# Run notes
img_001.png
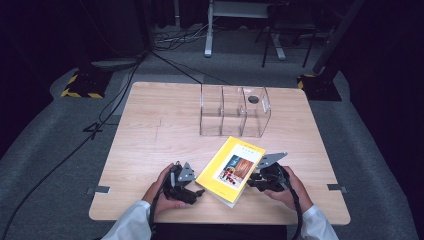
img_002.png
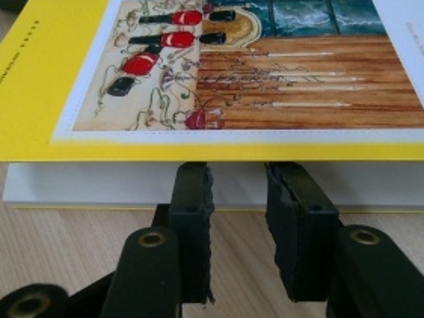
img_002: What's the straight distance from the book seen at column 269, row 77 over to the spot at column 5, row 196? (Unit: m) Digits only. 0.126
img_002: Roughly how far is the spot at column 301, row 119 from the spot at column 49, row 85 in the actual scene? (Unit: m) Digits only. 0.087
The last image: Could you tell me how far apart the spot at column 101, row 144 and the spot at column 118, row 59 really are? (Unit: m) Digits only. 0.048
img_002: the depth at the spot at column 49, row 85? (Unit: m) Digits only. 0.115
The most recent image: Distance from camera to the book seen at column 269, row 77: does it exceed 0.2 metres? no
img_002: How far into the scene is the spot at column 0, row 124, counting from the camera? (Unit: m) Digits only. 0.098
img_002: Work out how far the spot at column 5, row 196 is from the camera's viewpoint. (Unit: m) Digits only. 0.146
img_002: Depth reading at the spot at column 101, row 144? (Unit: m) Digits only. 0.094
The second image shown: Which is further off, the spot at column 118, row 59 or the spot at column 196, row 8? spot at column 196, row 8
